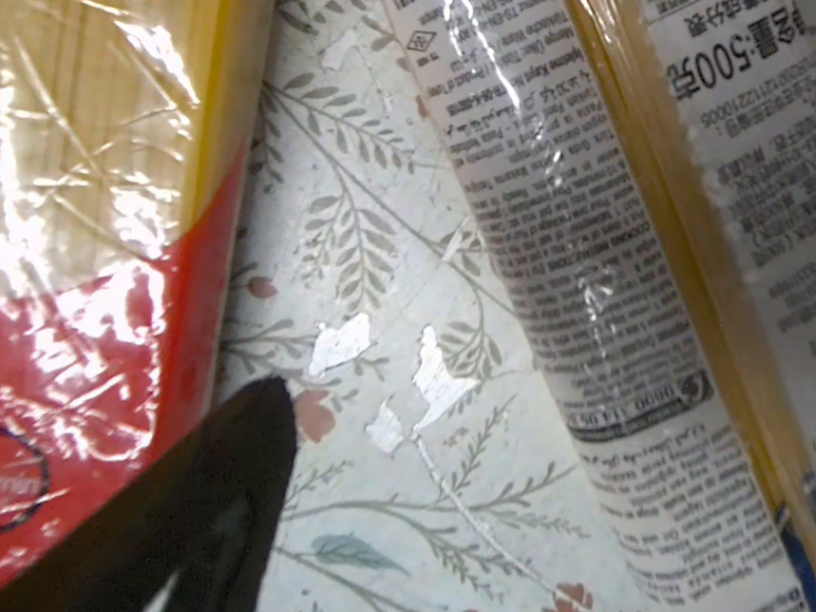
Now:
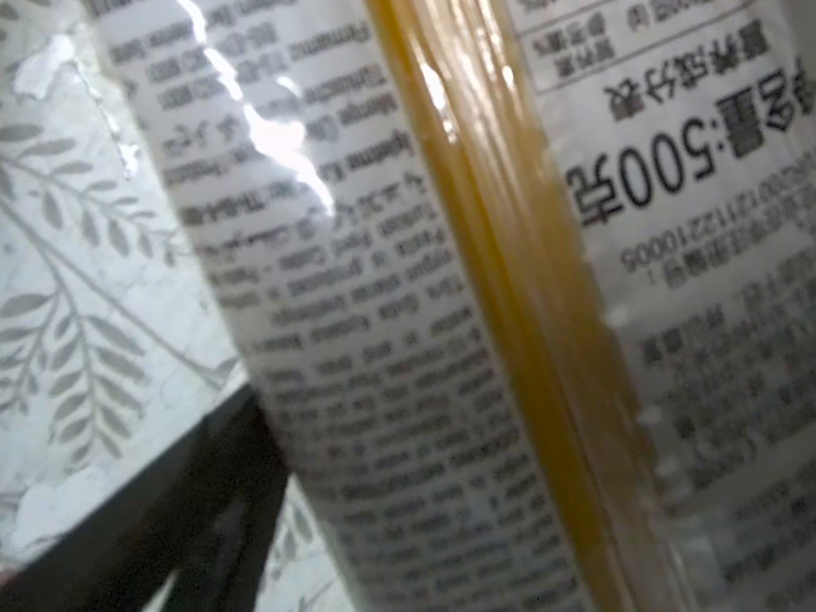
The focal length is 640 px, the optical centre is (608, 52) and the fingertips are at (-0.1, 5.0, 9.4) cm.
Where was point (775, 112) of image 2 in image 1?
[783, 32]
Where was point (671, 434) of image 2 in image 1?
[739, 229]
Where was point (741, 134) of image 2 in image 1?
[764, 44]
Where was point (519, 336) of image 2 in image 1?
[644, 163]
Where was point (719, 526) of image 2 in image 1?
[773, 291]
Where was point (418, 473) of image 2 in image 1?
[593, 249]
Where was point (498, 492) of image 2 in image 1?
[639, 261]
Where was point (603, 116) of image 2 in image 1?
[685, 35]
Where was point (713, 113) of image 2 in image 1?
[747, 32]
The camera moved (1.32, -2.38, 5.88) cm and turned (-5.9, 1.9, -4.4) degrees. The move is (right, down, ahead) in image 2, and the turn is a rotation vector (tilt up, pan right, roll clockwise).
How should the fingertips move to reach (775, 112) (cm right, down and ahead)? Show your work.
Same point in image 1: (783, 32)
Lens distortion: small
Without the rotation = (783, 32) rotated by (5.9, -1.9, 4.4) degrees = (765, -21)
Disparity in y = -21 - 112 = -133 px
Pixels from centre = -21 - 52 = -73 px
Depth = (focal length × move down - pixels from centre × move ahead) / disparity = (640 × (-2.38) - (-73) × 5.88) / (-133) = (-1523.2 - (-429.24)) / (-133) = -1093.96 / (-133) = 8.2 cm
Right of the camera = (x - centre x) × depth / focal length = (775 - 608) × 8.2 / 640 = 2.1 cm
Down from the camera = (y - centre y) × depth / focal length = (112 - 52) × 8.2 / 640 = 0.8 cm
From the fingertips = (right, down, depth) - fingertips = (2.1, 0.8, 8.2) - (-0.1, 5.0, 9.4) = (2.2, -4.2, -1.2) cm
If I closed now, would that point be between the fingertips? no
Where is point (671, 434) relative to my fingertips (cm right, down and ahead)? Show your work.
Same point in image 1: (739, 229)
Lens distortion: small
Without the rotation = (739, 229) rotated by (5.9, -1.9, 4.4) degrees = (703, 167)
Disparity in y = 167 - 434 = -267 px
Pixels from centre = 167 - 52 = 115 px
Depth = (focal length × move down - pixels from centre × move ahead) / disparity = (640 × (-2.38) - 115 × 5.88) / (-267) = (-1523.2 - 676.2) / (-267) = -2199.4 / (-267) = 8.2 cm
Right of the camera ≈ 0.8 cm
Down from the camera ≈ 4.6 cm
From the fingertips = (right, down, depth) - fingertips = (0.8, 4.6, 8.2) - (-0.1, 5.0, 9.4) = (0.9, -0.4, -1.2) cm
If I closed now, would that point be between the fingertips? yes
